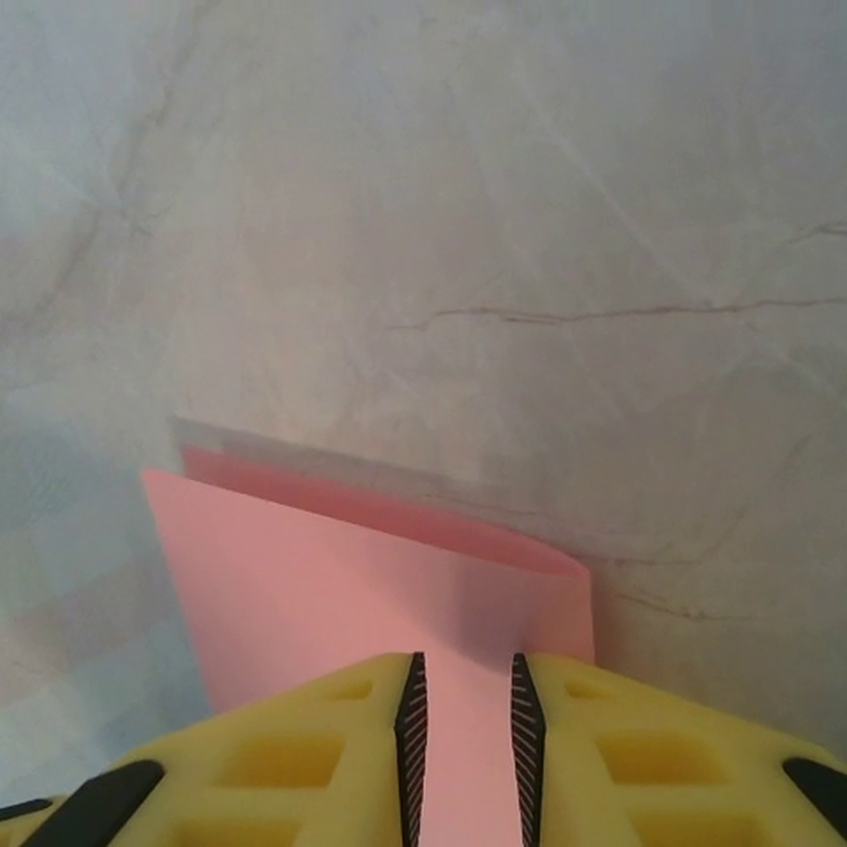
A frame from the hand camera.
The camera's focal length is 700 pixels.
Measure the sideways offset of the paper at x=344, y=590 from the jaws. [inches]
0.8 inches to the left, more or less.
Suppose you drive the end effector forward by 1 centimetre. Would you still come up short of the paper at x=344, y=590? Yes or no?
yes
